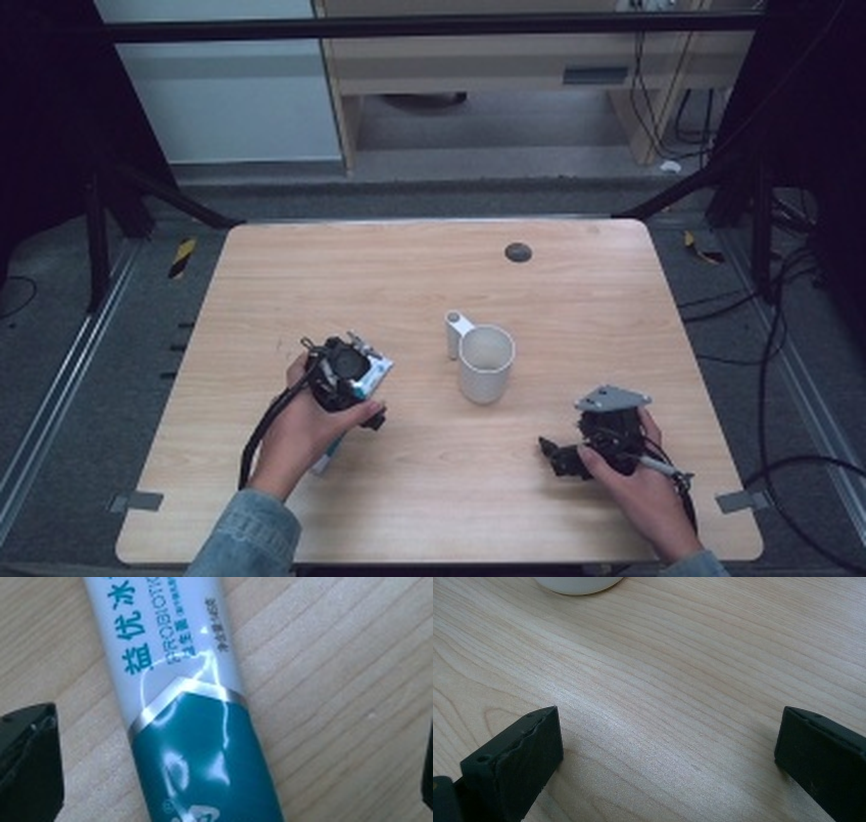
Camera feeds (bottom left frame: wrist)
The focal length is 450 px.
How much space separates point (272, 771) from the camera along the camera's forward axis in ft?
0.443

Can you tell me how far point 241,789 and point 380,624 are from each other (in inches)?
2.62

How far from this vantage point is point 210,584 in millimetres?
130

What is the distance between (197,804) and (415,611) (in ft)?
0.283

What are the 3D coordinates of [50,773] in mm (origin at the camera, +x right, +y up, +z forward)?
(-34, -15, 90)

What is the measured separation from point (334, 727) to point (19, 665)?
10.3 centimetres

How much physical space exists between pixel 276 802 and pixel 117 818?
5.1 centimetres

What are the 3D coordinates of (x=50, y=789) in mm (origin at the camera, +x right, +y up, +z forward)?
(-34, -18, 90)

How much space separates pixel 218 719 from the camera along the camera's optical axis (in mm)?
119

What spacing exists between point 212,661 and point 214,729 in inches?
0.75

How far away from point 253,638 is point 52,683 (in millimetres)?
67

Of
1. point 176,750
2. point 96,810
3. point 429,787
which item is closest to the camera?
point 429,787

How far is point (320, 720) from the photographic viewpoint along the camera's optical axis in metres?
0.136

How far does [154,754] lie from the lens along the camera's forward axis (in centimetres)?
11.9

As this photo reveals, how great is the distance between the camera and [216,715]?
0.392 feet

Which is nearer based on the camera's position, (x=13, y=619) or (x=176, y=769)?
(x=176, y=769)

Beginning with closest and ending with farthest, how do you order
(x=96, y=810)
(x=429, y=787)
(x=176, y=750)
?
(x=429, y=787), (x=176, y=750), (x=96, y=810)

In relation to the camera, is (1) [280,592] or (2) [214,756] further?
(1) [280,592]

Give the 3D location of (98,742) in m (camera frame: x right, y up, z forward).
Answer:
(-0.038, -0.013, 0.141)

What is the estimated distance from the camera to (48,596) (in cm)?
14.8

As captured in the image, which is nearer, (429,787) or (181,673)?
(429,787)

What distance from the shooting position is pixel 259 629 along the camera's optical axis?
0.462 ft

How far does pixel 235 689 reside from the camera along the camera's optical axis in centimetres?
12.3
